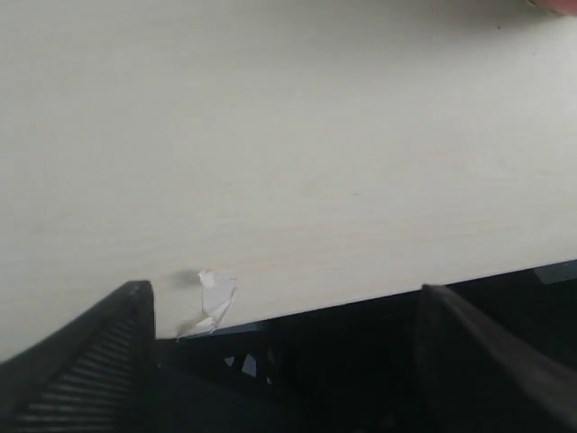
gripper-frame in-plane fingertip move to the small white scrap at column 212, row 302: 45 mm to the left, 77 mm down
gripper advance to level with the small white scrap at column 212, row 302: 120 mm
